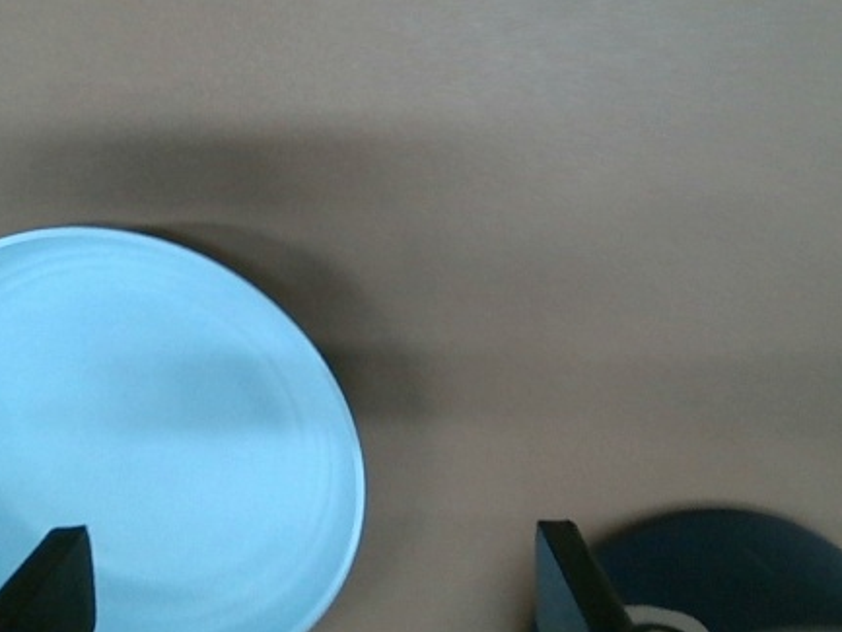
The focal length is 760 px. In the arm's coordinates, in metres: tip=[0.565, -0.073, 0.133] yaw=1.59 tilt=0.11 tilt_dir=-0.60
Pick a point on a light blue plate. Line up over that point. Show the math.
Light blue plate: at (109, 456)
Spot straight below the gripper: (356, 342)
Gap right in the picture ≈ -0.103 m
Gap up in the picture ≈ -0.049 m
Picture right, in the arm's axes = (cos(yaw), sin(yaw)) = (cos(1.59), sin(1.59)) = (-0.019, 1.000)
Picture up, in the arm's axes = (-sin(yaw), cos(yaw)) = (-1.000, -0.019)
Move = gap right · picture right + gap up · picture up = -0.103 · (-0.019, 1.000) + (-0.049) · (-1.000, -0.019) = (0.051, -0.102) m
Goal = tip + move = (0.565, -0.073) + (0.051, -0.102) = (0.616, -0.175) m
Distance to move = √(0.051² + (-0.102)²) = 0.114 m
Already lined up (within 0.02 m)? 0.114 ≥ 0.02, so no
